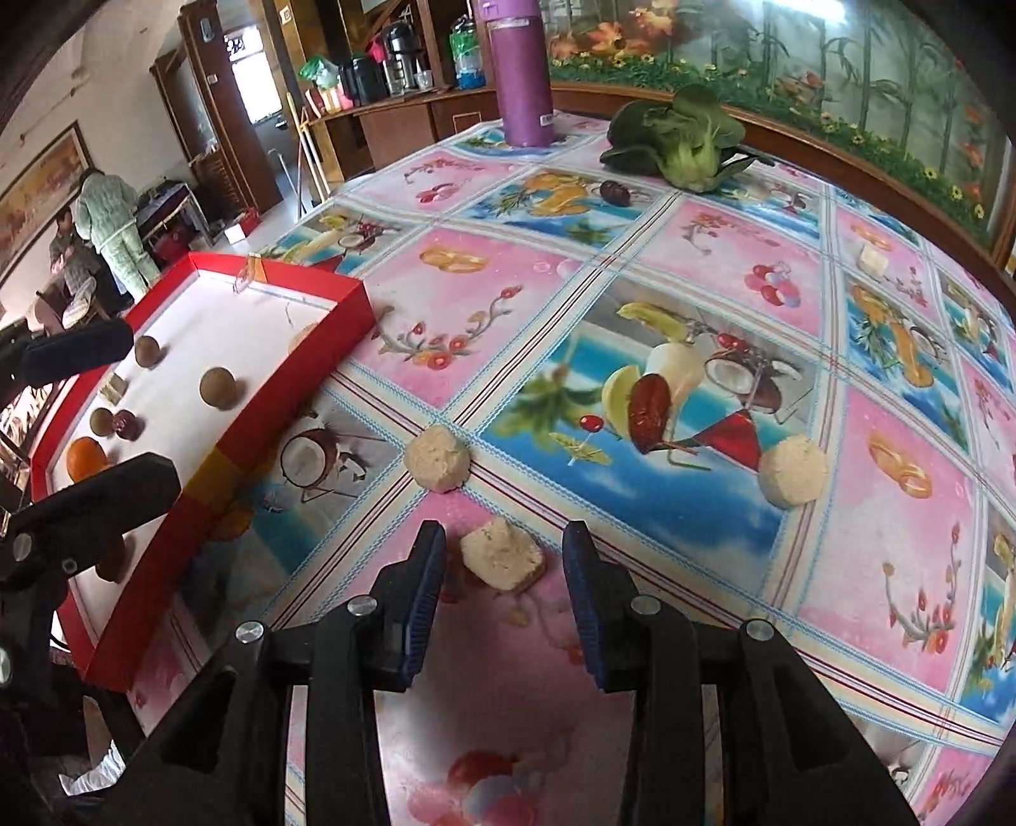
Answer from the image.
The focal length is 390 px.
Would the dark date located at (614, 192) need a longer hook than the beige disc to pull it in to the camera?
yes
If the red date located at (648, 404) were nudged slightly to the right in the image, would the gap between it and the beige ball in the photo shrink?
no
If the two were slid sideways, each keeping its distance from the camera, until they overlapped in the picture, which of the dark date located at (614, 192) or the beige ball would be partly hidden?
the dark date
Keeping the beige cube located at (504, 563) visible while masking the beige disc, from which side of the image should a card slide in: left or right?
right
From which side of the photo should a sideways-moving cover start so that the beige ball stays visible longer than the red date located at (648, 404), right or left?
right
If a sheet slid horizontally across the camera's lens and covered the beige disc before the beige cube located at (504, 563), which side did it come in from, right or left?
right
